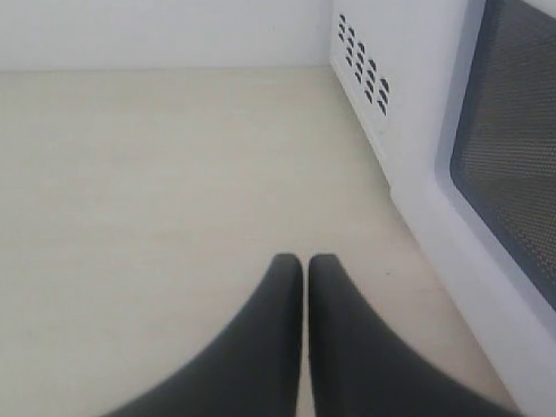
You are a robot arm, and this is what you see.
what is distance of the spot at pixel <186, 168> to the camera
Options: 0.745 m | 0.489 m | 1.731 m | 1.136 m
0.489 m
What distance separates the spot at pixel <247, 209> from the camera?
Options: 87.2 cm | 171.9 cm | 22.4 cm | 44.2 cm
44.2 cm
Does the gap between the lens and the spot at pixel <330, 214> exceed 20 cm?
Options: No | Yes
Yes
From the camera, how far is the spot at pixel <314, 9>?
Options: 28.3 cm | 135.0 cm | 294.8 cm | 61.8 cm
61.8 cm
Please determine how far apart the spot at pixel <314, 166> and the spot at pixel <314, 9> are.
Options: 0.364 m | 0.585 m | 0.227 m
0.227 m
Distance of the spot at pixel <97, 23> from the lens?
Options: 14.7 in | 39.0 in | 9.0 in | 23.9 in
23.9 in
